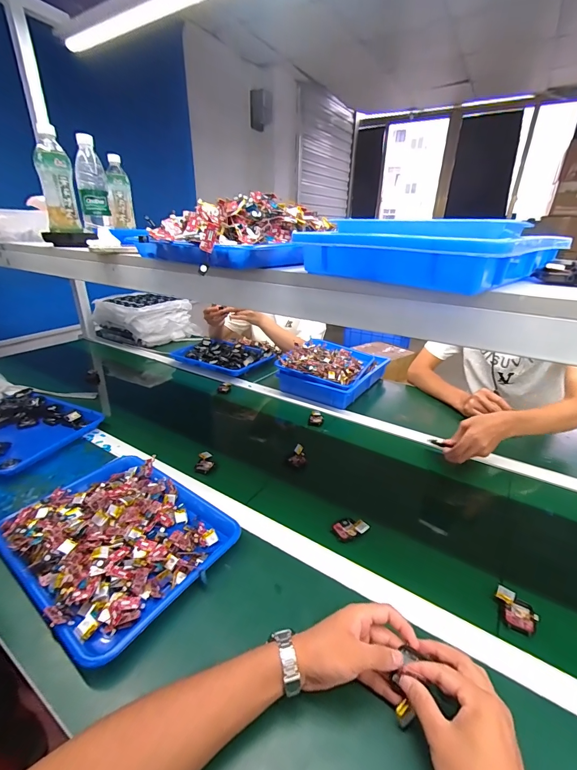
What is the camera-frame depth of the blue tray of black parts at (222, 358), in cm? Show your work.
Opposite edges: (172, 352), (263, 365)
Physical size across the view: about 32.7 cm
Size in pixels = sqrt((263 - 172)^2 + (365 - 352)^2) = 92 px
Focal length: about 340 px
Depth = focal length * physical size / size in pixels = 340 * 32.7 / 92 = 120.8 cm
